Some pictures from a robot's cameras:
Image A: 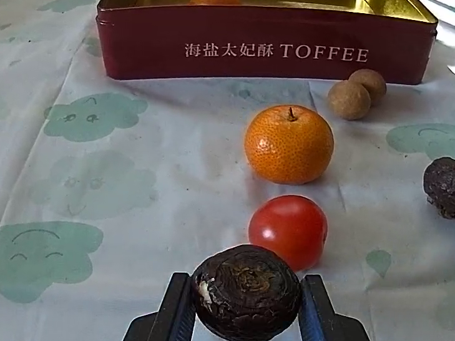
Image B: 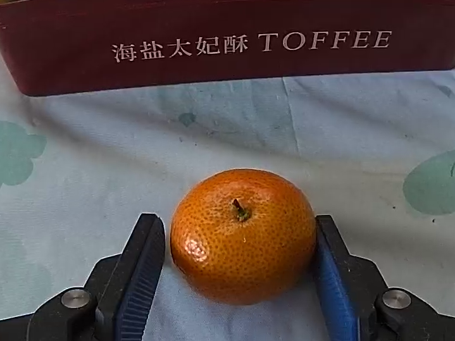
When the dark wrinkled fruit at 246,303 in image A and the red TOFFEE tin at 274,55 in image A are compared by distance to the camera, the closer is the dark wrinkled fruit.
